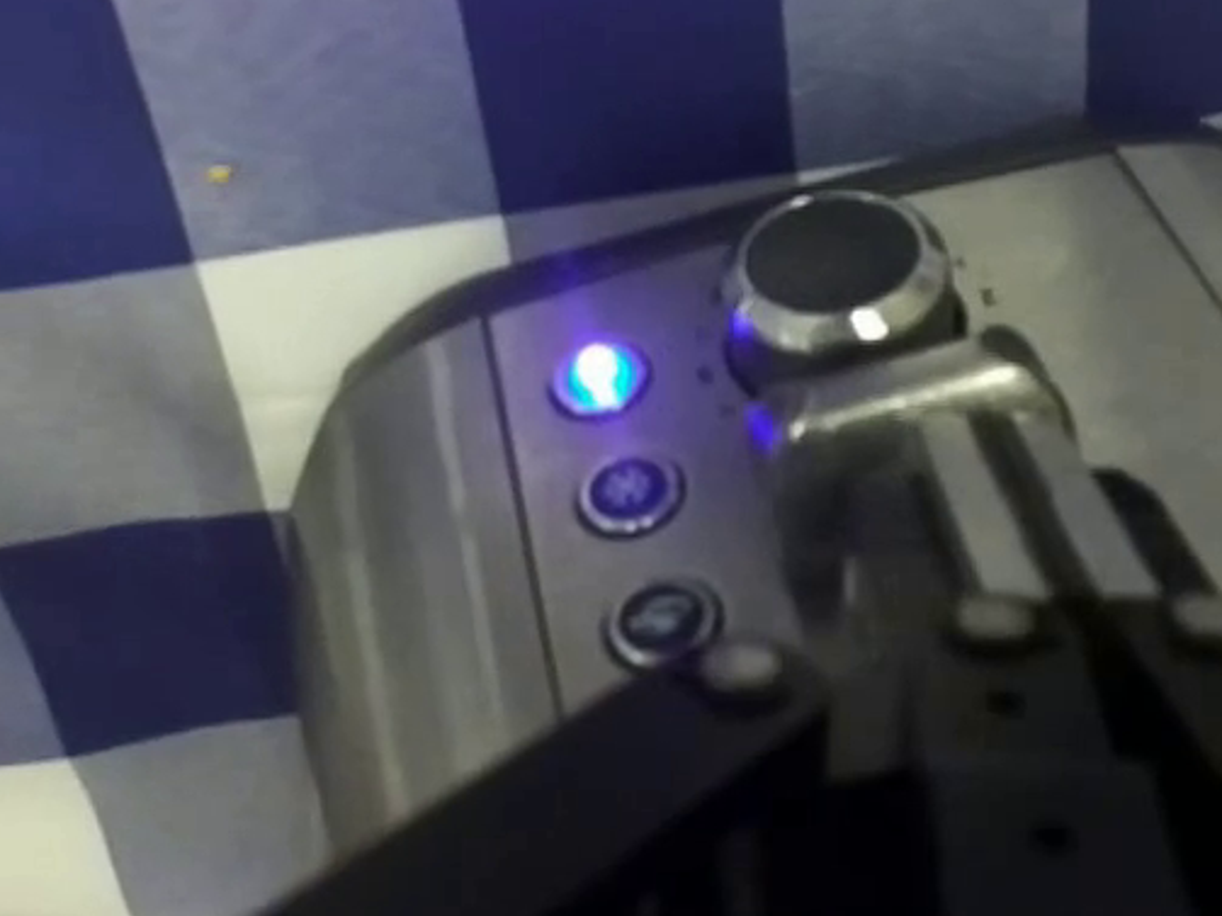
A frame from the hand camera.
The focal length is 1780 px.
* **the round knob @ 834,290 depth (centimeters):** 19.2
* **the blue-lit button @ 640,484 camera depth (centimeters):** 19.1
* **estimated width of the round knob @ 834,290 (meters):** 0.024
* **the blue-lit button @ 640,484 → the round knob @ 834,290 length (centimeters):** 3.0
